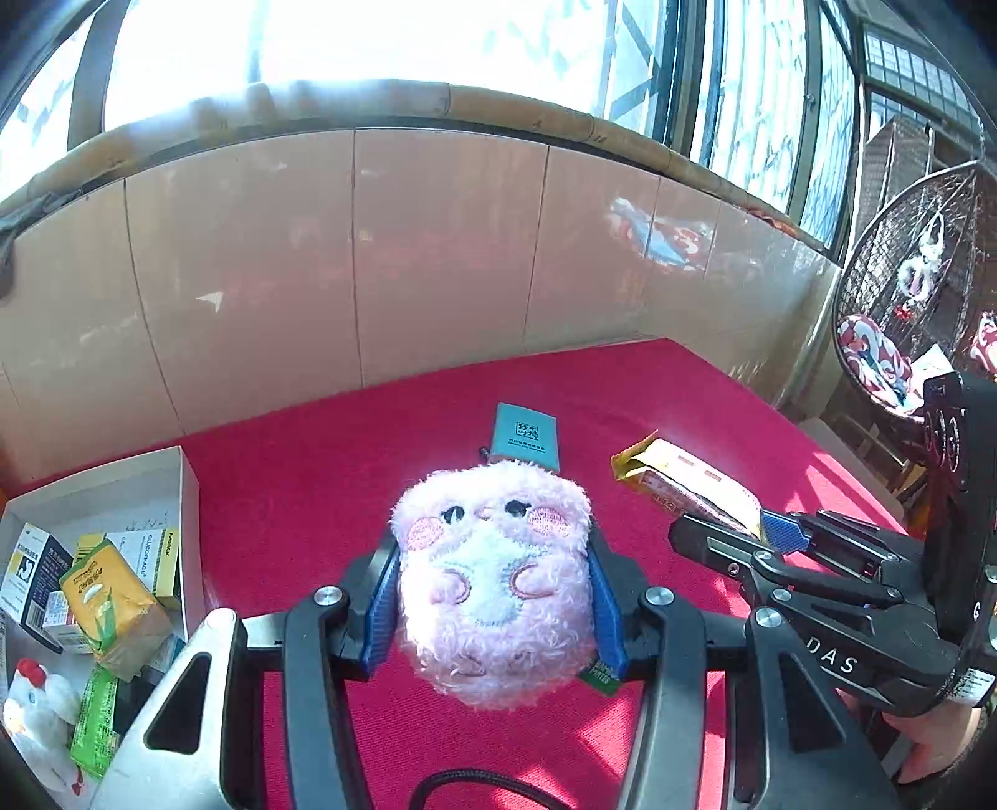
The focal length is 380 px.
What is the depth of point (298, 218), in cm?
24.8
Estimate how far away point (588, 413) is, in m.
0.370
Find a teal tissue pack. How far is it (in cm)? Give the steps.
Pixel: (523, 436)
Endpoints: (493, 431), (557, 441)
Size in pixels = sqrt((557 - 493)^2 + (441 - 431)^2) = 65 px
Actual size ≈ 5.0 cm
Depth = focal length * actual size / size in pixels = 380 * 5.0 / 65 = 29.2 cm
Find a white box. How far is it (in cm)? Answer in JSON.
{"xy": [186, 498], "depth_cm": 20.1}
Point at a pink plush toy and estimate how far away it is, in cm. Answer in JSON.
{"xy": [495, 579], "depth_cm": 8.5}
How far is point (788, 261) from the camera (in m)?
0.775
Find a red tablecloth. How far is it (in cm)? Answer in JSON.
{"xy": [311, 498], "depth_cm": 25.8}
